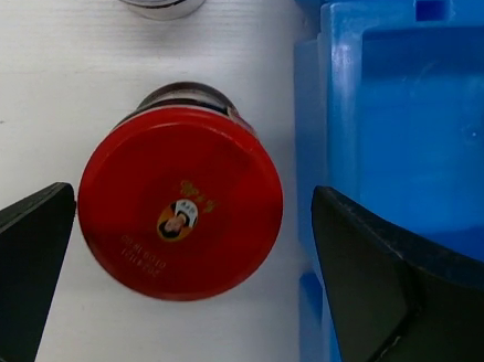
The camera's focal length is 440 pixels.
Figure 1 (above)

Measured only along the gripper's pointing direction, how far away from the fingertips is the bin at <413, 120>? ~4.0 inches.
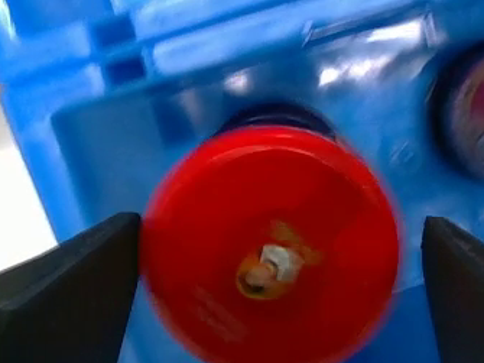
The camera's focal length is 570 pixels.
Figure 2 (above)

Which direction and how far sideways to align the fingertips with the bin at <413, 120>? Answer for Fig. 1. Right: 5.3 inches.
